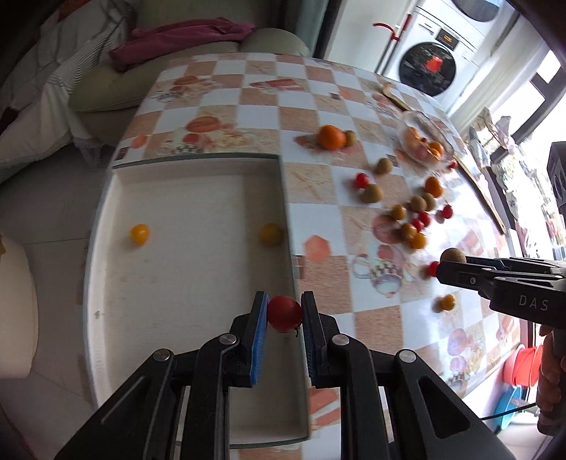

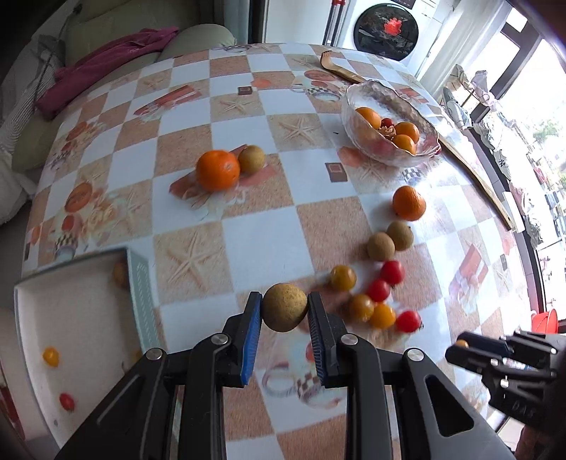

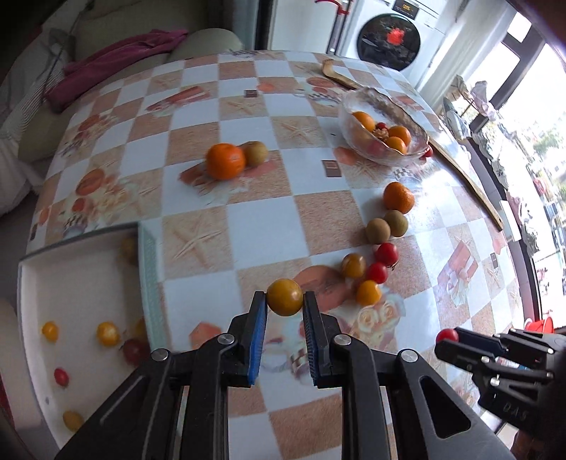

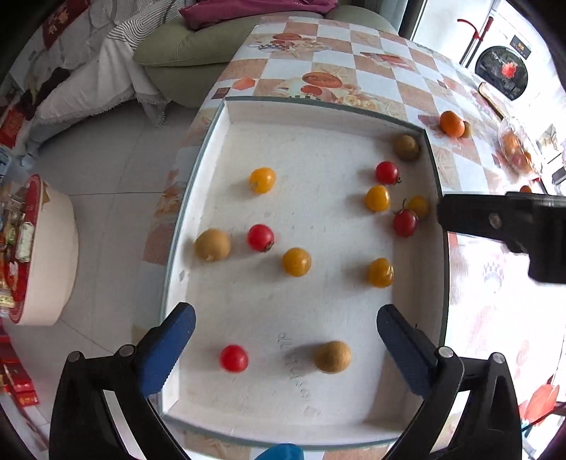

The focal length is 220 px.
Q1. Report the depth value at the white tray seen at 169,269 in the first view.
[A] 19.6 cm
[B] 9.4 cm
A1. A

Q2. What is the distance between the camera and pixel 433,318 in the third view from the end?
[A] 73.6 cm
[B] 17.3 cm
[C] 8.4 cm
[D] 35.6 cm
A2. B

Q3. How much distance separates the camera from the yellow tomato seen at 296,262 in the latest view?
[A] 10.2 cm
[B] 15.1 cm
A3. B

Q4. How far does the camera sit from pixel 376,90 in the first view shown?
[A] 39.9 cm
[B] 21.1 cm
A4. A

